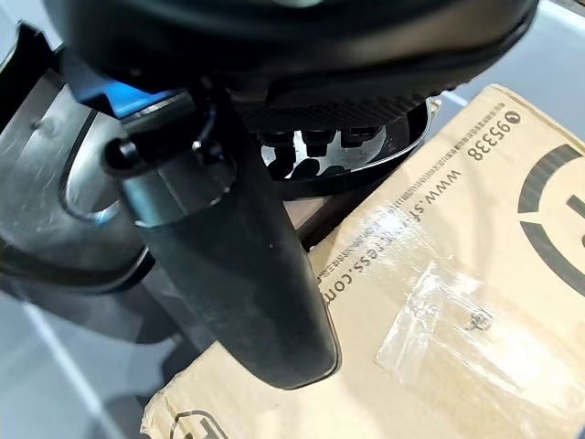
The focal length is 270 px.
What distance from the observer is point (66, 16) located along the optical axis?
1.65 inches

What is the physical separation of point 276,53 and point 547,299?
0.15m

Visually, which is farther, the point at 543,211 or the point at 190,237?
the point at 543,211

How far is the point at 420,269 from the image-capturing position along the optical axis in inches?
5.14

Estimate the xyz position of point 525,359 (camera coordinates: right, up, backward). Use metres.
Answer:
(0.097, -0.055, -0.115)

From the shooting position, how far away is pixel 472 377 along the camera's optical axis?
0.370ft

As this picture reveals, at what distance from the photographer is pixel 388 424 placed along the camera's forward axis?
0.11m

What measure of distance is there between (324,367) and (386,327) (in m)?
0.05

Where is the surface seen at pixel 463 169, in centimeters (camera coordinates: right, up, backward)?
(9.5, 3.3, -15.4)

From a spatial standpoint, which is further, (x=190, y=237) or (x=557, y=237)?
(x=557, y=237)

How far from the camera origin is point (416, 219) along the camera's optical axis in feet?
0.46

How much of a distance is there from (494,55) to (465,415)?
12.3 centimetres

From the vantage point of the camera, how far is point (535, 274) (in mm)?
129

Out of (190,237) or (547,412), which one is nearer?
(190,237)

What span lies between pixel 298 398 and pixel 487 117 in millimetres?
189

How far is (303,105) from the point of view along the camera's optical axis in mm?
60

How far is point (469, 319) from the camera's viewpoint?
0.12 m
